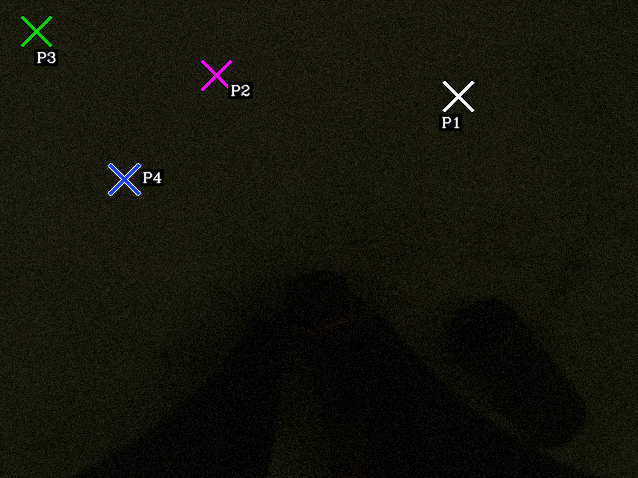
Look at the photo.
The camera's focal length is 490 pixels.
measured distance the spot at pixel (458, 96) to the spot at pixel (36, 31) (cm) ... 8.2
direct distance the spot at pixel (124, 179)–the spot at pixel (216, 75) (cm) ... 2.9
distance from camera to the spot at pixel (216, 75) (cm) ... 9.6
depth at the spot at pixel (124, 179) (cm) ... 10.2
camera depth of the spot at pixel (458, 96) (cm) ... 10.1
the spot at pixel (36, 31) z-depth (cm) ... 9.2
